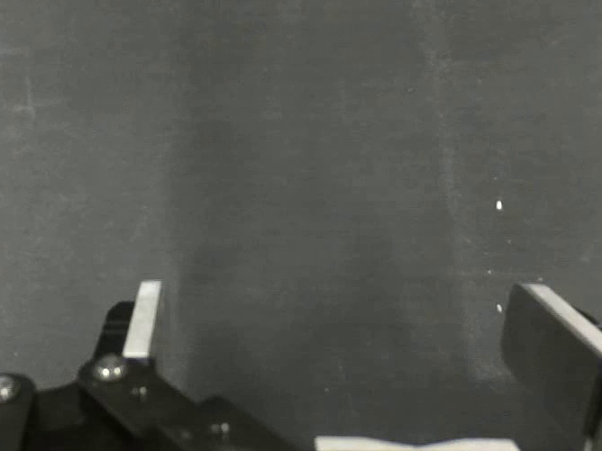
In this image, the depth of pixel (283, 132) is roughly 0.19 meters.
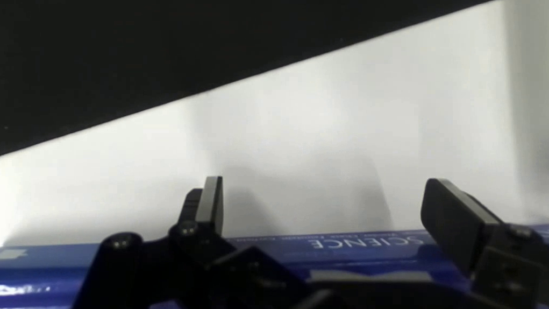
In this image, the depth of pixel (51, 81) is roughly 0.17 meters.
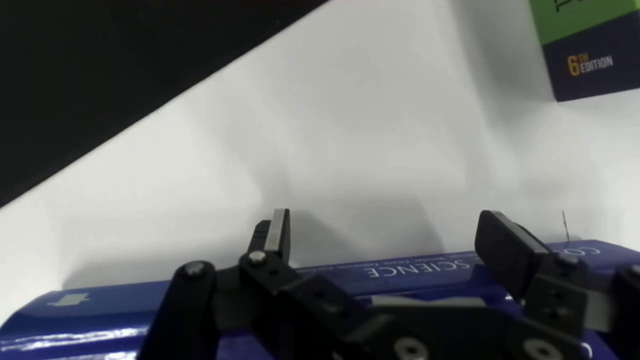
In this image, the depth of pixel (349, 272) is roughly 0.16 meters.
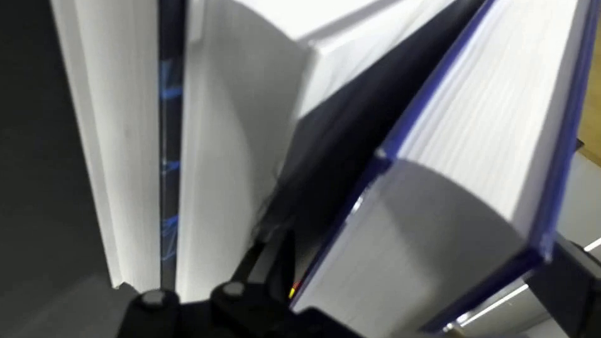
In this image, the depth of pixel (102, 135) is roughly 0.18 meters.
